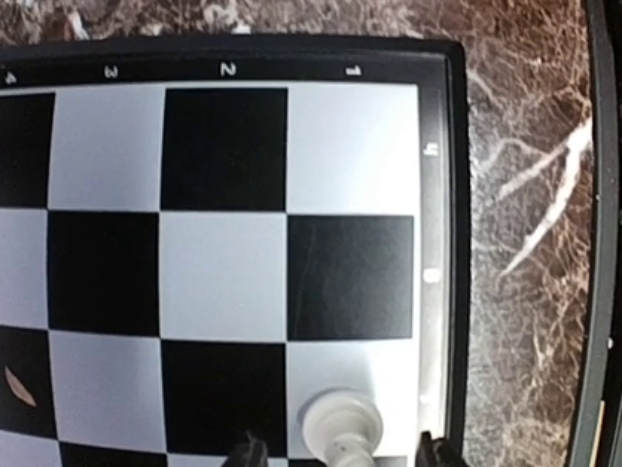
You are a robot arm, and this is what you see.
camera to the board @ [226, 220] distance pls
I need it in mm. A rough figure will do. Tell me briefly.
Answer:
Estimated at 123 mm.
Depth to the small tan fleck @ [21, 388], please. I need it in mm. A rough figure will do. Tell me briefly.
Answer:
Maybe 121 mm.
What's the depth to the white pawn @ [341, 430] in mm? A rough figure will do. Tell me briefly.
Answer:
Approximately 108 mm.
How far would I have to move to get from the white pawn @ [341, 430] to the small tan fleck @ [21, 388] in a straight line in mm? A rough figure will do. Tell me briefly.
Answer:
Close to 87 mm.
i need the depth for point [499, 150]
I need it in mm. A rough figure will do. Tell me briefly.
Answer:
142 mm from the camera.
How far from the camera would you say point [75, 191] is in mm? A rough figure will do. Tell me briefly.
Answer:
Roughly 122 mm from the viewpoint.
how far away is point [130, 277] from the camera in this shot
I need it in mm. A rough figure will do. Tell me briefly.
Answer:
Estimated at 122 mm.
